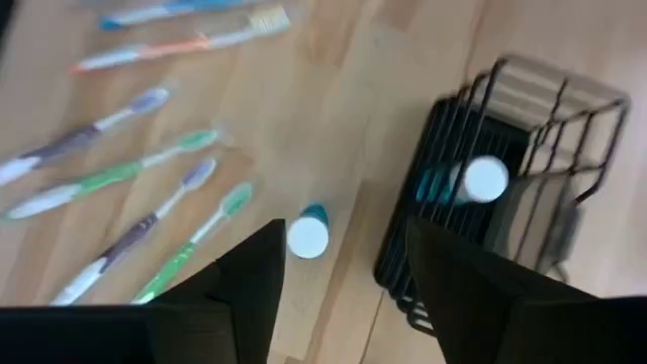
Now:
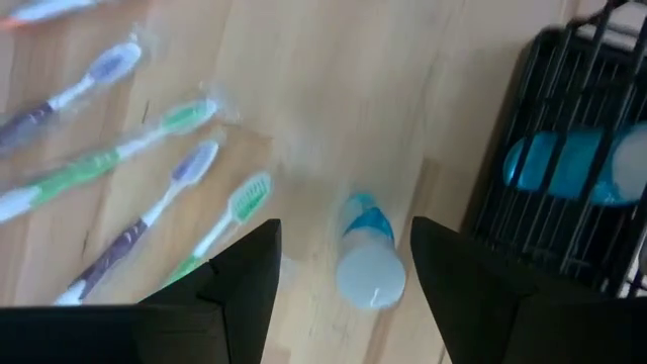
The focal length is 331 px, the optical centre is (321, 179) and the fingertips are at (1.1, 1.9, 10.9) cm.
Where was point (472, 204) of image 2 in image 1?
[395, 211]
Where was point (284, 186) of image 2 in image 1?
[262, 193]
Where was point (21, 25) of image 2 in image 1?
[83, 71]
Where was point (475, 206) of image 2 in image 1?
[397, 213]
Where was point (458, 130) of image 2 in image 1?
[386, 160]
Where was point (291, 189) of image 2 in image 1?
[267, 195]
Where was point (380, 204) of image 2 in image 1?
[329, 209]
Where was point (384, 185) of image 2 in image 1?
[333, 196]
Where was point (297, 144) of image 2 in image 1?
[274, 164]
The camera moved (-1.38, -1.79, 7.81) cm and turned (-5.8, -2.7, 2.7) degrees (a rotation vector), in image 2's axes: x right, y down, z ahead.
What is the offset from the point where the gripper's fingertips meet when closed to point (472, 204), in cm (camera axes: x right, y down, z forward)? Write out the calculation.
In image 1: (395, 211)
Lens distortion: small
Corrected for the turn = (395, 211) rotated by (5.8, 2.7, -2.7) degrees = (412, 174)
Shift in x = 412 − 472 = -60 px
Pixels from centre = 412 − 321 = 91 px
Depth = (focal length × move right − pixels from centre × move ahead) / shift = (331 × (-1.38) − 91 × 7.81) / (-60) = (-456.78 − 710.71) / (-60) = -1167.49 / (-60) = 19.5 cm
Right of the camera = (x − centre x) × depth / focal length = (472 − 321) × 19.5 / 331 = 8.9 cm
Down from the camera = (y − centre y) × depth / focal length = (204 − 179) × 19.5 / 331 = 1.5 cm
From the fingertips = (right, down, depth) − fingertips = (8.9, 1.5, 19.5) − (1.1, 1.9, 10.9) = (7.8, -0.4, 8.6) cm
Between the fingers? no
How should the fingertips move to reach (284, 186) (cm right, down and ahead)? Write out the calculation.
In image 1: (262, 193)
Lens distortion: small
Corrected for the turn = (262, 193) rotated by (5.8, 2.7, -2.7) degrees = (278, 162)
Shift in y = 162 − 186 = -24 px
Pixels from centre = 162 − 179 = -17 px
Depth = (focal length × move down − pixels from centre × move ahead) / shift = (331 × (-1.79) − (-17) × 7.81) / (-24) = (-592.49 − (-132.77)) / (-24) = -459.72 / (-24) = 19.2 cm
Right of the camera = (x − centre x) × depth / focal length = (284 − 321) × 19.2 / 331 = -2.1 cm
Down from the camera = (y − centre y) × depth / focal length = (186 − 179) × 19.2 / 331 = 0.4 cm
From the fingertips = (right, down, depth) − fingertips = (-2.1, 0.4, 19.2) − (1.1, 1.9, 10.9) = (-3.2, -1.5, 8.3) cm
Between the fingers? no
